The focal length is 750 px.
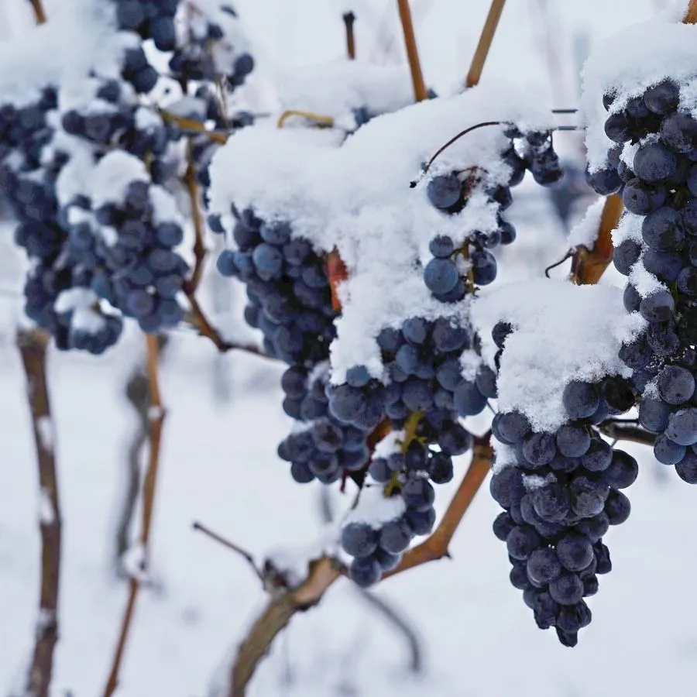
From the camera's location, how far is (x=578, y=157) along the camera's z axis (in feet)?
7.92

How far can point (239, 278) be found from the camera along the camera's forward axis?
0.63m

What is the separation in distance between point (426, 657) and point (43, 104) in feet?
5.07

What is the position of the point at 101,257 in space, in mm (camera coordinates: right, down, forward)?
(-257, -95, 784)

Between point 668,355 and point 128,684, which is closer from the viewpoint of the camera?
point 668,355

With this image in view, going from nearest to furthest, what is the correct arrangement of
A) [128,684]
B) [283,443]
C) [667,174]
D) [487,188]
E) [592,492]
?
[667,174] → [592,492] → [487,188] → [283,443] → [128,684]

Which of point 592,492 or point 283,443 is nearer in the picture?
point 592,492

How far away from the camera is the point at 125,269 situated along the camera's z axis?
75 cm

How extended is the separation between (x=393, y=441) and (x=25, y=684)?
3.14ft

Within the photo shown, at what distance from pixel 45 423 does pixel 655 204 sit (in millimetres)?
1107

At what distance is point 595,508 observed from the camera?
1.35ft

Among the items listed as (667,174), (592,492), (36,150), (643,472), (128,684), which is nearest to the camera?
(667,174)

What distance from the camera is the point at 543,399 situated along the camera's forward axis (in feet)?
1.36

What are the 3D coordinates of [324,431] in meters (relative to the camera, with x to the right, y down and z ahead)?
(-0.02, 0.06, 0.57)

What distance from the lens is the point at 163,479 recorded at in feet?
11.1

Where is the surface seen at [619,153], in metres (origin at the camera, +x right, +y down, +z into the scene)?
(0.14, -0.10, 0.38)

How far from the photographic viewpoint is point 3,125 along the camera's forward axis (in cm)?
81

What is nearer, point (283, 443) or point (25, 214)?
point (283, 443)

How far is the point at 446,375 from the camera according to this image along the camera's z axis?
1.60 ft

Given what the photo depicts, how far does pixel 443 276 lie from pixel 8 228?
524 cm

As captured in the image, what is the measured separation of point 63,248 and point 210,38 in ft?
0.97

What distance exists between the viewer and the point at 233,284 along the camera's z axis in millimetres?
4984

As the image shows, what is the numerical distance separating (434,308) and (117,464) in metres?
3.26
